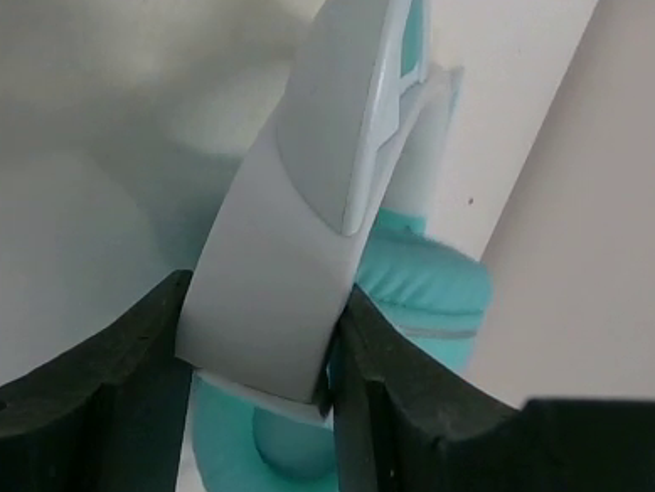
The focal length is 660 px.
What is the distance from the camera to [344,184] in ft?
0.376

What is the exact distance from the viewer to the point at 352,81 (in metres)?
0.115

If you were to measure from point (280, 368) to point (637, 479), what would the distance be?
0.291 ft

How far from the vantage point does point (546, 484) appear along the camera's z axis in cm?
3.6

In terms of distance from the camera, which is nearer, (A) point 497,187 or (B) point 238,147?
(B) point 238,147

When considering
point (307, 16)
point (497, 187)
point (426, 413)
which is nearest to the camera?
point (426, 413)

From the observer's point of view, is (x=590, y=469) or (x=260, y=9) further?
(x=260, y=9)

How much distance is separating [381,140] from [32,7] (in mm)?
79

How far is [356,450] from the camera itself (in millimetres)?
94

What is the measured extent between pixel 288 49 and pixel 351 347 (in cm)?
12.9

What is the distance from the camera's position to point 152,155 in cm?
17.8

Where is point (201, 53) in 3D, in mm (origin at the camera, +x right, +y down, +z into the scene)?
(-34, -52, 175)

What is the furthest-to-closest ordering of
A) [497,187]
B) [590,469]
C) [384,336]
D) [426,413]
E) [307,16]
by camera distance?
[497,187]
[307,16]
[384,336]
[426,413]
[590,469]

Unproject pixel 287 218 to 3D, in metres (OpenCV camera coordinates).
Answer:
(-0.007, -0.005, 0.116)

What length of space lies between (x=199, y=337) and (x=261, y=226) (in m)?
0.023

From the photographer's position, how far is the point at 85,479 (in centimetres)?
7.0

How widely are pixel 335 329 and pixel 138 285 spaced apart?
0.096 meters

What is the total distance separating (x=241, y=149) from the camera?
0.206 meters

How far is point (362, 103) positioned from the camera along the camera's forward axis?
0.114 metres

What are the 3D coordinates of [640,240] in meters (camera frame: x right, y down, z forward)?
(0.193, -0.004, 0.420)

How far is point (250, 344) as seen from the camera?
11.7 cm

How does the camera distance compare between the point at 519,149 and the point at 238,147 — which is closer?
the point at 238,147

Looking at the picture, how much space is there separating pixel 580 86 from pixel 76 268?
0.375m
